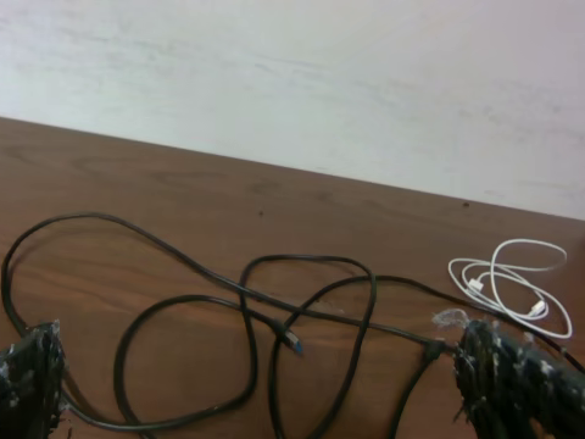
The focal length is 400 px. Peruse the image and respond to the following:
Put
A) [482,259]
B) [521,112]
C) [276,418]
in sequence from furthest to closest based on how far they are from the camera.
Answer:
[521,112] > [482,259] > [276,418]

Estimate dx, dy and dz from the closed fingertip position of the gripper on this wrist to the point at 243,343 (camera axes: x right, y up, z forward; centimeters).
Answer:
(-2.9, -6.2, 21.2)

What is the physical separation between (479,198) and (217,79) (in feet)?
1.445

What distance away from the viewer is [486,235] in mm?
561

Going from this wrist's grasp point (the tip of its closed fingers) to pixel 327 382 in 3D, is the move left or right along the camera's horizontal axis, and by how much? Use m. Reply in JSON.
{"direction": "right", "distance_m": 0.035}

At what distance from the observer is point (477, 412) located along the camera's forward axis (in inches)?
3.60

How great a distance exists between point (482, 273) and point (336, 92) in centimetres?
29.7

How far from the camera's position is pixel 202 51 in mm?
523

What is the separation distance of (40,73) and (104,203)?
26.1cm

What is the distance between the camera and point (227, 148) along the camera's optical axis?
59.1 centimetres

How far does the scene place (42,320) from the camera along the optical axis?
0.910 ft

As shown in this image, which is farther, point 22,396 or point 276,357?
point 276,357

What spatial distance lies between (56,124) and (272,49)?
0.342 meters

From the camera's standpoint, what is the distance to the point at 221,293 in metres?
0.347

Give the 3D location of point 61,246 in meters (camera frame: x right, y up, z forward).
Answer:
(-0.216, -0.026, 0.349)

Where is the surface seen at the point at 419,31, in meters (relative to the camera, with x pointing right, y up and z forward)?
(0.162, 0.243, 0.525)

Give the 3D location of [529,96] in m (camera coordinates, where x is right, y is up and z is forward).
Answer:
(0.322, 0.168, 0.573)

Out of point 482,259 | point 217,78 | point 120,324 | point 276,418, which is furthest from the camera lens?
point 217,78

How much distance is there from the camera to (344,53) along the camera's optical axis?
20.99 inches

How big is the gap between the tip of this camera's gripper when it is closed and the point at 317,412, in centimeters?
20.4

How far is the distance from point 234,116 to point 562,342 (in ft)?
1.517

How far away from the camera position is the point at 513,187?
64.2 centimetres

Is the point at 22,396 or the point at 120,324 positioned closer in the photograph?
the point at 22,396

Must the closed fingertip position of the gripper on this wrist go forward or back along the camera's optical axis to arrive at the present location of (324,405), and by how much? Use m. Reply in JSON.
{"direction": "forward", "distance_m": 0.183}

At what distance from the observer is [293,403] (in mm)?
273

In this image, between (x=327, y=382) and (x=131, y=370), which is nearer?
(x=131, y=370)

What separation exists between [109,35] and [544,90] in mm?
594
